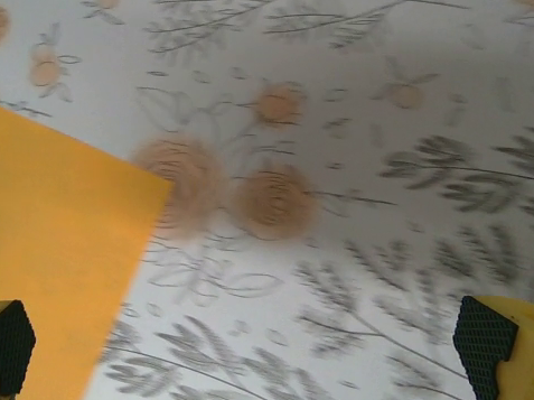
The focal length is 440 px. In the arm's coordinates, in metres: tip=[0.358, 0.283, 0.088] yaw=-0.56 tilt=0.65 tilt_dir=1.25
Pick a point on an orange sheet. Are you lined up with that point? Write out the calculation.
Orange sheet: at (1, 208)
Spot straight below the gripper: (277, 283)
Offset right in the picture ≈ -0.117 m
Offset up in the picture ≈ 0.030 m
Picture right, in the arm's axes = (cos(yaw), sin(yaw)) = (cos(-0.56), sin(-0.56)) = (0.847, -0.531)
Picture up, in the arm's axes = (-sin(yaw), cos(yaw)) = (0.531, 0.847)
Move = offset right * picture right + offset up * picture up = -0.117 * (0.847, -0.531) + 0.030 * (0.531, 0.847) = (-0.083, 0.088) m
Goal = tip + move = (0.358, 0.283) + (-0.083, 0.088) = (0.275, 0.371) m
Distance to move = sqrt((-0.083)^2 + 0.088^2) = 0.121 m
Lined up (within 0.02 m)? 0.121 >= 0.02, so no
